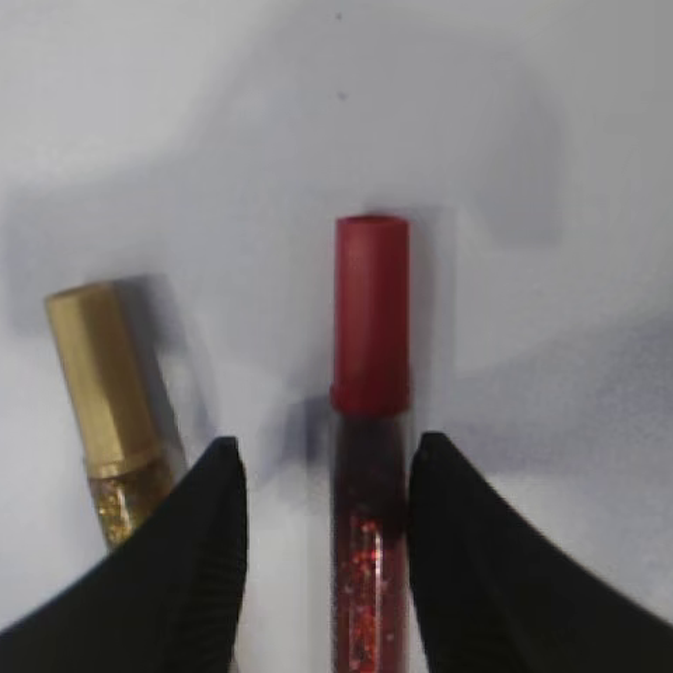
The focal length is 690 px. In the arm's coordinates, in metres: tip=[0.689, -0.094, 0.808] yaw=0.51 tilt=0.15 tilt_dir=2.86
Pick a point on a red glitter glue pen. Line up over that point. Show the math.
Red glitter glue pen: at (369, 422)
Going straight down, the gripper lands at: (323, 454)
Offset right in the picture ≈ 0.008 m
Offset up in the picture ≈ 0.010 m
Picture right, in the arm's axes = (cos(yaw), sin(yaw)) = (cos(0.51), sin(0.51)) = (0.873, 0.488)
Picture up, in the arm's axes = (-sin(yaw), cos(yaw)) = (-0.488, 0.873)
Move = offset right * picture right + offset up * picture up = 0.008 * (0.873, 0.488) + 0.010 * (-0.488, 0.873) = (0.002, 0.013) m
Target = tip + move = (0.689, -0.094) + (0.002, 0.013) = (0.691, -0.081) m
Length of the move = sqrt(0.002^2 + 0.013^2) = 0.013 m
Lined up to begin with (within 0.02 m)? 0.013 < 0.02, so yes
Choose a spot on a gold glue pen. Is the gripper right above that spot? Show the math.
Gold glue pen: at (114, 407)
Going straight down, the gripper lands at: (323, 454)
Offset right in the picture ≈ -0.036 m
Offset up in the picture ≈ 0.010 m
Picture right, in the arm's axes = (cos(yaw), sin(yaw)) = (cos(0.51), sin(0.51)) = (0.873, 0.488)
Picture up, in the arm's axes = (-sin(yaw), cos(yaw)) = (-0.488, 0.873)
Move = offset right * picture right + offset up * picture up = -0.036 * (0.873, 0.488) + 0.010 * (-0.488, 0.873) = (-0.036, -0.009) m
Target = tip + move = (0.689, -0.094) + (-0.036, -0.009) = (0.653, -0.103) m
Length of the move = sqrt((-0.036)^2 + (-0.009)^2) = 0.037 m
Lined up (within 0.02 m)? 0.037 >= 0.02, so no
